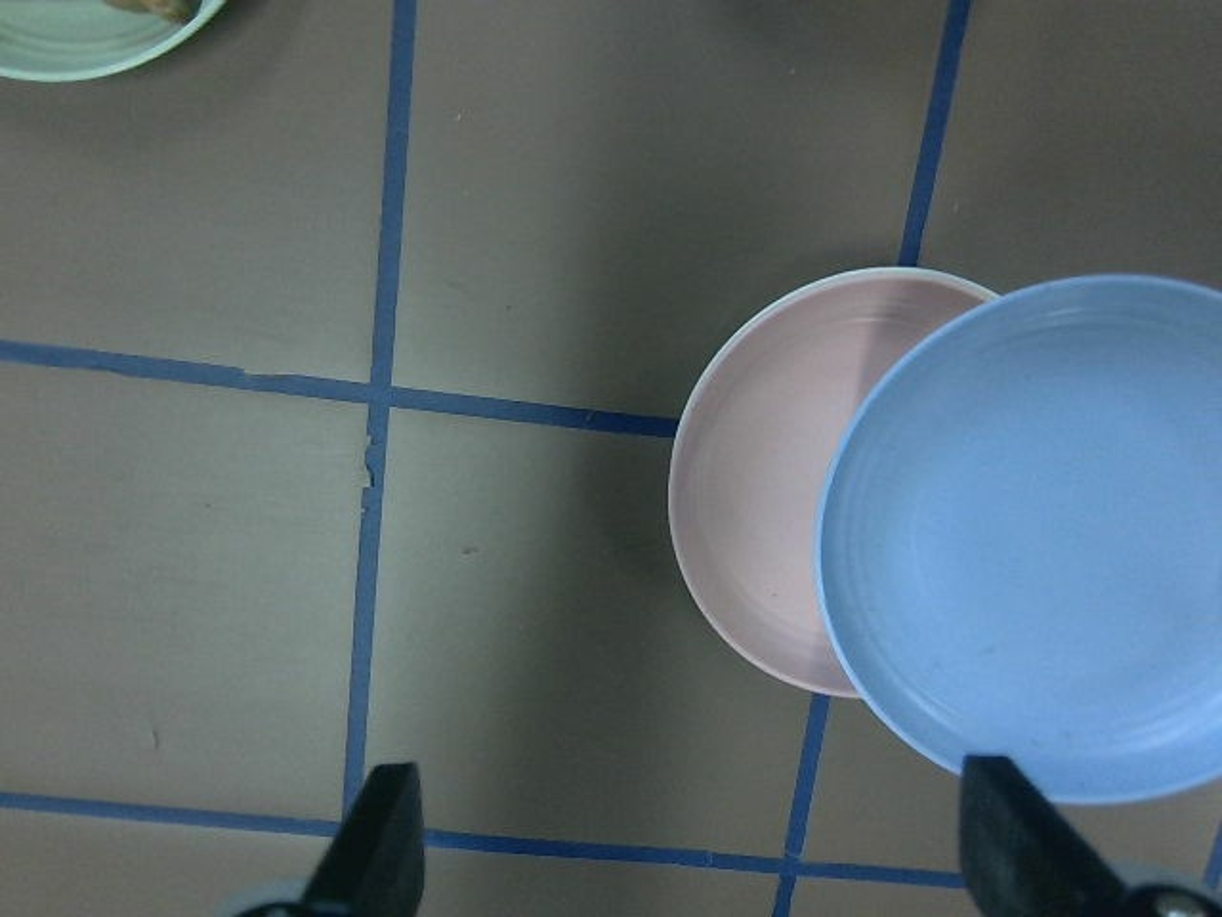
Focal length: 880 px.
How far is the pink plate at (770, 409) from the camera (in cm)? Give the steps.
Real size ≈ 18.7 cm
Edge pixels: (736, 648), (868, 269)
Size in pixels = √((868 - 736)² + (648 - 269)²) = 401 px
Depth = focal length · real size / size in pixels = 880 · 18.7 / 401 = 41.0 cm
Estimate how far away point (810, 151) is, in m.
0.41
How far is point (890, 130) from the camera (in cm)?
40.8
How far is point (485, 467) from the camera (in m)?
0.44
